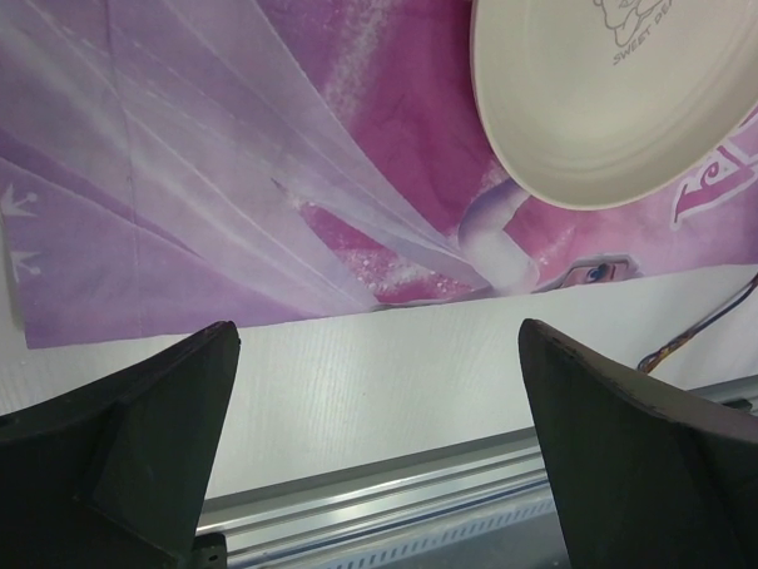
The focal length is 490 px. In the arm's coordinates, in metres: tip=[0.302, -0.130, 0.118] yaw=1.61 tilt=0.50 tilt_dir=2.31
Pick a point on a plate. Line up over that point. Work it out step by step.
Plate: at (615, 73)
Spot straight below the gripper: (298, 209)
Gap right in the image: about 0.166 m
Gap up in the image: about 0.049 m
Image right, in the arm's axes = (cos(yaw), sin(yaw)) = (cos(1.61), sin(1.61)) = (-0.039, 0.999)
Image up, in the arm's axes = (-sin(yaw), cos(yaw)) = (-0.999, -0.039)
Move = gap right * image right + gap up * image up = 0.166 * (-0.039, 0.999) + 0.049 * (-0.999, -0.039) = (-0.055, 0.164) m
Target = tip + move = (0.302, -0.130) + (-0.055, 0.164) = (0.247, 0.034) m
Distance to move = sqrt((-0.055)^2 + 0.164^2) = 0.173 m
Lined up before the move (within 0.02 m)? 0.173 >= 0.02, so no
